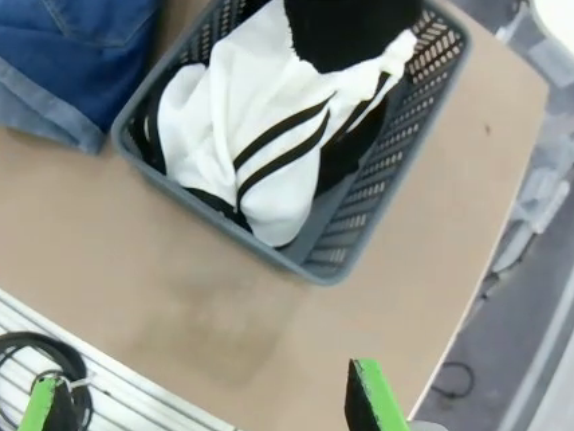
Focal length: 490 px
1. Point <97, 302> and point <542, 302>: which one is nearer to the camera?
Point <97, 302>
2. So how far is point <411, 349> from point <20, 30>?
54.1 centimeters
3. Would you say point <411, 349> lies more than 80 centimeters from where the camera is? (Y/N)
N
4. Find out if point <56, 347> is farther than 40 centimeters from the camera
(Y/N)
Y
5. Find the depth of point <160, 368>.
46.5 centimeters
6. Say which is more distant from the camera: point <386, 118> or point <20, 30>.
Point <386, 118>
